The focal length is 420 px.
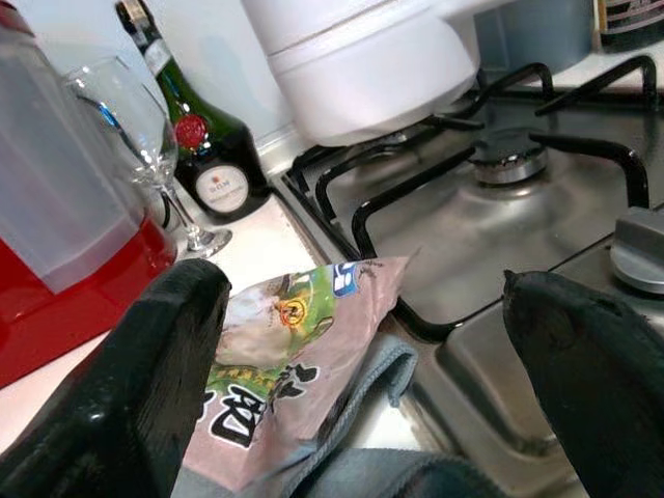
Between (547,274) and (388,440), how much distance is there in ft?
0.313

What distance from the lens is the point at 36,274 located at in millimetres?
342

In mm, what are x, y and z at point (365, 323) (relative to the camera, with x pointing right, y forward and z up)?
(15, 183, -35)

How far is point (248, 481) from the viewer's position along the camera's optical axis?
0.143 metres

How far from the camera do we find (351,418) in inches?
6.03

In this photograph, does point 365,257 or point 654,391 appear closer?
point 654,391

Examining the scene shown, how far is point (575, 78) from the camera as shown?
0.431m

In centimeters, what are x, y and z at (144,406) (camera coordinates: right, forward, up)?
(-2.7, 5.9, -2.3)

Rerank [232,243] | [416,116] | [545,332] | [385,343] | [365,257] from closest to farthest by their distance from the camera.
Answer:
1. [545,332]
2. [385,343]
3. [365,257]
4. [416,116]
5. [232,243]

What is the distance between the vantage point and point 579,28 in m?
0.432

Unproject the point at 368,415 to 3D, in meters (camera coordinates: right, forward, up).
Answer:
(0.016, 0.168, -0.070)

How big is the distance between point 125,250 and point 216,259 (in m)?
0.083

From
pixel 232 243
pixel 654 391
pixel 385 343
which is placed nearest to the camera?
pixel 654 391

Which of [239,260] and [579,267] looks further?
[239,260]

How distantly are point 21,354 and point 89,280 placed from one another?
8.8 cm

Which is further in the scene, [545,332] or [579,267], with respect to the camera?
[579,267]

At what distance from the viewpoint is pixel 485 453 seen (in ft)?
0.426

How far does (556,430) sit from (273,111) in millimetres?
526

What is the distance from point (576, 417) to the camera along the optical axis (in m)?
0.075

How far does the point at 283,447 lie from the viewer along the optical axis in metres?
0.144

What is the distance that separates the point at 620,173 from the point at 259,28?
29.8cm

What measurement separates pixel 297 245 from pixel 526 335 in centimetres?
28.6

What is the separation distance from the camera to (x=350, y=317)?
193 mm
